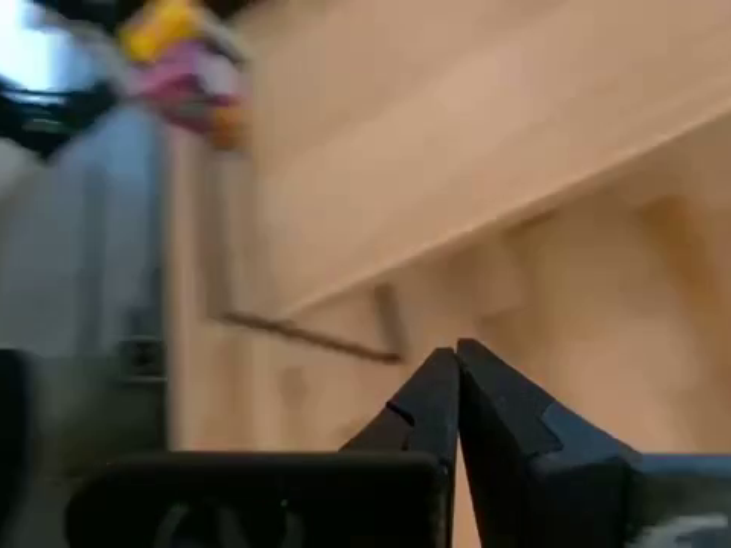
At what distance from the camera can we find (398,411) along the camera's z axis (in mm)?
71

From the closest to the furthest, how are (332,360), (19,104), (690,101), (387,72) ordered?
(690,101) → (387,72) → (332,360) → (19,104)

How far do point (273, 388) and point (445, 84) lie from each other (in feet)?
1.010

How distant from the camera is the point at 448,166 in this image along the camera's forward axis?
23.8 centimetres

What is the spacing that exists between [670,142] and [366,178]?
0.144 m

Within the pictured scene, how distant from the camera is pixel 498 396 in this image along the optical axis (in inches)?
2.93

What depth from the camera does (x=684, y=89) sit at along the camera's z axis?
7.31 inches

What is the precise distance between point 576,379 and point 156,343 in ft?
1.360

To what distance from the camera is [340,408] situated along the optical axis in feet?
1.334

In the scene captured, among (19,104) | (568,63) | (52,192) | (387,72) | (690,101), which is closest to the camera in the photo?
(690,101)

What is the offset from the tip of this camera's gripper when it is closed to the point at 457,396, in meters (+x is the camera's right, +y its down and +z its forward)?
(-0.005, 0.000, -0.031)

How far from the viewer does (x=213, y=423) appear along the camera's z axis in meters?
0.479

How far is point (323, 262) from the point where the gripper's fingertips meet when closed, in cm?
16.4

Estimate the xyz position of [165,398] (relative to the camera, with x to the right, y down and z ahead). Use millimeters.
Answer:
(-202, 126, 518)

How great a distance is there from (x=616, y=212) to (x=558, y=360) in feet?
0.362

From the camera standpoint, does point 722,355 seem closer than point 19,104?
Yes

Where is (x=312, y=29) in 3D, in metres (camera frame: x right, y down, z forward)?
(-0.034, -0.161, 0.330)

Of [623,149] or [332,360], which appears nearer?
[623,149]

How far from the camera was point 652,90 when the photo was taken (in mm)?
193

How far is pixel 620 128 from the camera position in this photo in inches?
7.71

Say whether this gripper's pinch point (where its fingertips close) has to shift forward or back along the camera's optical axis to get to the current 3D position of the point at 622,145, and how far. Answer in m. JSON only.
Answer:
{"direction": "forward", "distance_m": 0.086}

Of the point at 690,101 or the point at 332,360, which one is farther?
the point at 332,360

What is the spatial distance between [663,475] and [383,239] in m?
0.217

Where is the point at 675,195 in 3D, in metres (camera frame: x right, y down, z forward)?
(0.206, -0.052, 0.312)

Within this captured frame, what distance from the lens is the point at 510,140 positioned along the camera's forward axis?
0.223 meters

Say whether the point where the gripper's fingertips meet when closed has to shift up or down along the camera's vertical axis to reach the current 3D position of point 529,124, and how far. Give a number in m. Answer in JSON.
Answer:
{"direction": "up", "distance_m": 0.087}

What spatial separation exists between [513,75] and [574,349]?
18.3 cm
